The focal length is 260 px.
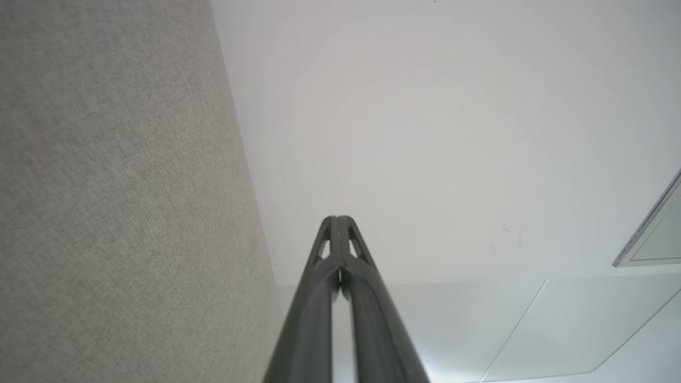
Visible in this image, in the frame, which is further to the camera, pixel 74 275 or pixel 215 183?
pixel 215 183

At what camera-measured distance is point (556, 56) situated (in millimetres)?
422

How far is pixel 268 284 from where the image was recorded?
0.518 metres

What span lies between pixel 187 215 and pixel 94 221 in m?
0.088

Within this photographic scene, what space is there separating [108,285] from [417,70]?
472mm

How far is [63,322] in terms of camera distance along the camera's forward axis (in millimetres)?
132

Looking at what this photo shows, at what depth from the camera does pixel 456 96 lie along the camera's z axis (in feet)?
1.516

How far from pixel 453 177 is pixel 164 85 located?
0.503 m

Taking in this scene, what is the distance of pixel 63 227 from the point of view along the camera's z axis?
135 mm

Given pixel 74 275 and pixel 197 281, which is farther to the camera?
pixel 197 281

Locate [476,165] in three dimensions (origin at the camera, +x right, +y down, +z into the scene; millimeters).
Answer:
(272, -32, 523)

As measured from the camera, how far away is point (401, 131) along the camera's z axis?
498 mm

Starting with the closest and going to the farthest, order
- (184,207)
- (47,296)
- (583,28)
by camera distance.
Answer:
(47,296) < (184,207) < (583,28)

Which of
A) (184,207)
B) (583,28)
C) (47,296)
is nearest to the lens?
(47,296)

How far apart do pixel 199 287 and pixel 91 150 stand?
0.529ft

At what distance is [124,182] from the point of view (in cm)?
17.5

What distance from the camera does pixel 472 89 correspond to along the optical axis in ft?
1.488

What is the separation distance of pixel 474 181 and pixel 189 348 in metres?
0.537

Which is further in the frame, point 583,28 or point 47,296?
point 583,28

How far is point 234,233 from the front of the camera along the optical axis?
13.56 inches

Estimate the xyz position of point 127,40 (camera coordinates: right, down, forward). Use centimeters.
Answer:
(-15.0, -10.0, 18.1)

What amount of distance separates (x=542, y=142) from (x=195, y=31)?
1.910ft

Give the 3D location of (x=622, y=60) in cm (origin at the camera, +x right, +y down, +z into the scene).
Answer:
(48.1, -20.7, 42.3)
